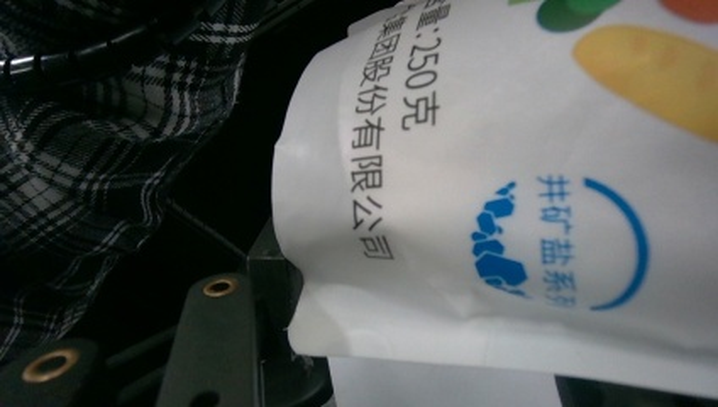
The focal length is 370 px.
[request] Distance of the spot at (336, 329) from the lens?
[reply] 81 mm
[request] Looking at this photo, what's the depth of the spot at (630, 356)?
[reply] 62 mm
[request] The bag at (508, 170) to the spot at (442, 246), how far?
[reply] 17 mm
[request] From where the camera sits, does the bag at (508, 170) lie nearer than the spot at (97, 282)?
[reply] yes
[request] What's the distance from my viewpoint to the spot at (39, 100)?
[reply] 208 mm
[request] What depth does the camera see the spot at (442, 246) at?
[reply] 64 mm
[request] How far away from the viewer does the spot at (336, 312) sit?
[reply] 82 mm
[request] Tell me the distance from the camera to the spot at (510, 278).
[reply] 62 mm
